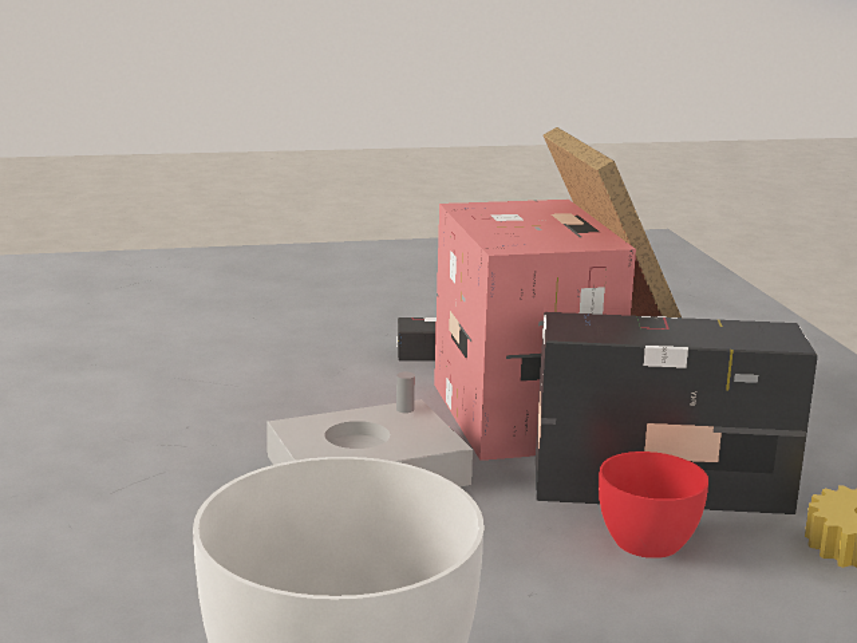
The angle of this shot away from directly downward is 70 deg.
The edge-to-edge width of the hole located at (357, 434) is 33 millimetres.
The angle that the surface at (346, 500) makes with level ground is 87 deg.
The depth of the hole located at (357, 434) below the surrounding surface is 8 millimetres.
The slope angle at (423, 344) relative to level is 90 deg.
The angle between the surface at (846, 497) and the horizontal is 0 deg.
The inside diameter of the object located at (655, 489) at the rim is 46 millimetres.
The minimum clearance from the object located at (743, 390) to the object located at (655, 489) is 9 millimetres.
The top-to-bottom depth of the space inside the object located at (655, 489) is 29 millimetres.
